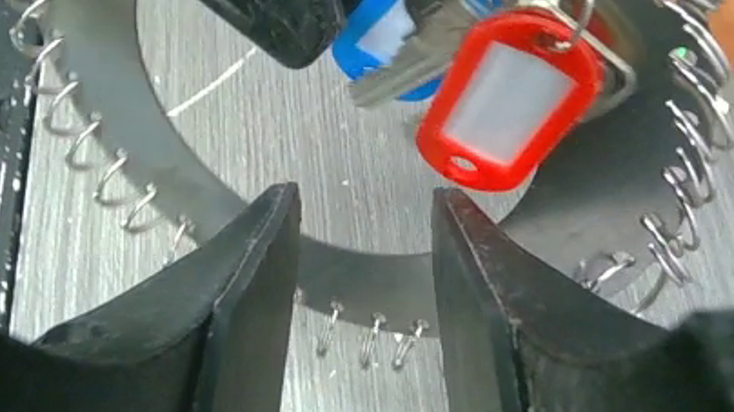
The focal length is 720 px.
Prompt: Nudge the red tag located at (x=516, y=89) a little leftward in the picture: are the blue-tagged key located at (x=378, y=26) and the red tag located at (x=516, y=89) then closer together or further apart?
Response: closer together

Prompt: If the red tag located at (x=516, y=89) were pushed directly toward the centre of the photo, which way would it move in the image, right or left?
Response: left

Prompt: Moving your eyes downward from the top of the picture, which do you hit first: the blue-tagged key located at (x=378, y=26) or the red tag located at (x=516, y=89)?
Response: the blue-tagged key

